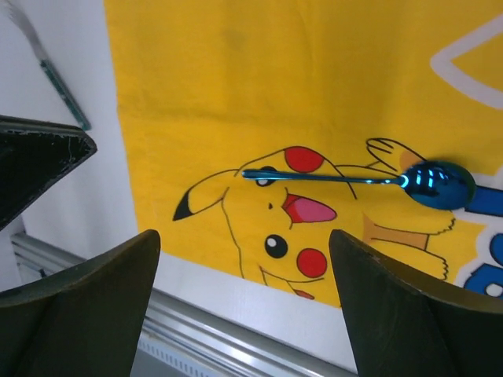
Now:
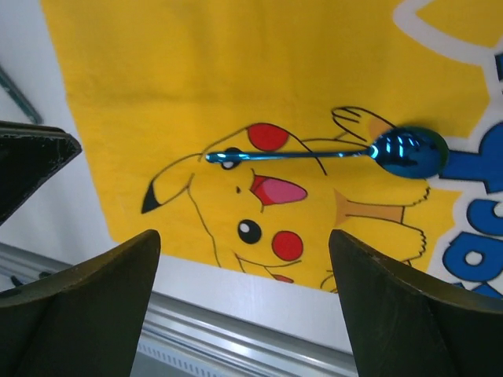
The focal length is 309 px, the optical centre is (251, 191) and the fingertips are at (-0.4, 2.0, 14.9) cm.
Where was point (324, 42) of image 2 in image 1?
[364, 79]
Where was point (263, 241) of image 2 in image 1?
[289, 256]
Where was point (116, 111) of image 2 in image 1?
[162, 125]
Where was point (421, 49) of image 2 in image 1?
[455, 93]
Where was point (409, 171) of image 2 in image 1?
[437, 202]
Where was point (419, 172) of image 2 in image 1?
[446, 203]
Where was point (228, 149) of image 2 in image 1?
[264, 168]
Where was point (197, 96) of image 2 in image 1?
[240, 117]
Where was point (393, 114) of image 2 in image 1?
[424, 148]
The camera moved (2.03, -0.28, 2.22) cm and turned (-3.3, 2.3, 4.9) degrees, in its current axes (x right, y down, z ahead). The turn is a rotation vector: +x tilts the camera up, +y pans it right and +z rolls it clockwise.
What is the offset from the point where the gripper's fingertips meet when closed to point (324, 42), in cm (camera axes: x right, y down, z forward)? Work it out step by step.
In image 1: (364, 79)
Lens distortion: small
Corrected for the turn = (364, 79) rotated by (3.3, -2.3, -4.9) degrees = (342, 51)
Parallax in x = 342 - 324 = 18 px
Pixels from centre = 342 - 251 = 91 px
Depth = (focal length * move right - pixels from centre * move ahead) / parallax = (309 * 2.03 - 91 * 2.22) / 18 = (627.27 - 202.02) / 18 = 425.25 / 18 = 23.6 cm
Right of the camera ~ 5.7 cm
Down from the camera ~ -11.5 cm
From the fingertips = (right, down, depth) - fingertips = (5.7, -11.5, 23.6) - (-0.4, 2.0, 14.9) = (6.1, -13.5, 8.7) cm
Would the fingertips close on that exact spot? no
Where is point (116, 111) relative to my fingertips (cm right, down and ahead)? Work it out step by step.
In image 1: (162, 125)
Lens distortion: small
Corrected for the turn = (162, 125) rotated by (3.3, -2.3, -4.9) degrees = (141, 114)
Parallax in x = 141 - 116 = 25 px
Pixels from centre = 141 - 251 = -110 px
Depth = (focal length * move right - pixels from centre * move ahead) / parallax = (309 * 2.03 - (-110) * 2.22) / 25 = (627.27 - (-244.2)) / 25 = 871.47 / 25 = 34.9 cm
Right of the camera = (x - centre x) * depth / focal length = (116 - 251) * 34.9 / 309 = -15.2 cm
Down from the camera = (y - centre y) * depth / focal length = (111 - 191) * 34.9 / 309 = -9.0 cm
From the fingertips = (right, down, depth) - fingertips = (-15.2, -9.0, 34.9) - (-0.4, 2.0, 14.9) = (-14.8, -11.0, 20.0) cm
Would the fingertips close on that exact spot? no
